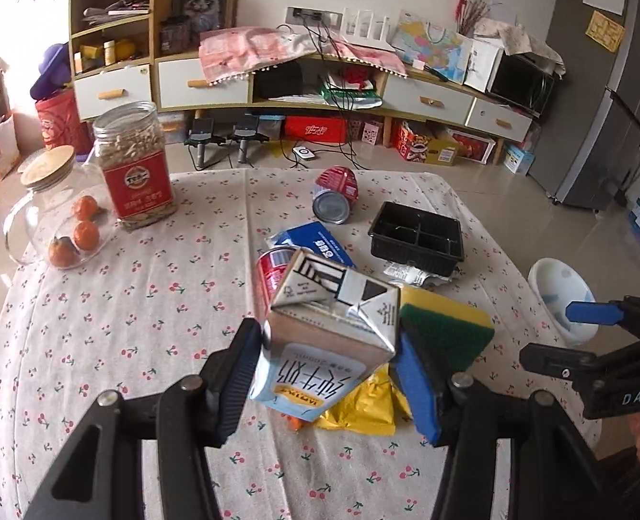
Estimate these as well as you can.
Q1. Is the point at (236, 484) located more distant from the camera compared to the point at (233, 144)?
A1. no

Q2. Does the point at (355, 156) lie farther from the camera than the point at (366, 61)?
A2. yes

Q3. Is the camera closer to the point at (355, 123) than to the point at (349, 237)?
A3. no

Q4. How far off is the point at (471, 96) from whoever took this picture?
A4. 112.4 cm

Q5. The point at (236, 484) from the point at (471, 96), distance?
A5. 157.0 cm

